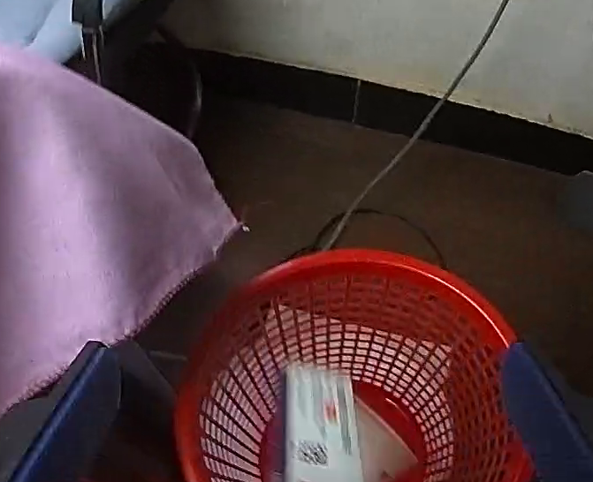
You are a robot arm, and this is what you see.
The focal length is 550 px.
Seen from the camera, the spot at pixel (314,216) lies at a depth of 1051 mm.
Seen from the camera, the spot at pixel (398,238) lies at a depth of 1031 mm.
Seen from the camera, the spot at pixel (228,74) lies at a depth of 1143 mm.
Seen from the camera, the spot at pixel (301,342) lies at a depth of 407 mm.
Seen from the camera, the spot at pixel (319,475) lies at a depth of 348 mm.
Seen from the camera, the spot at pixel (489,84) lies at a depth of 978 mm.
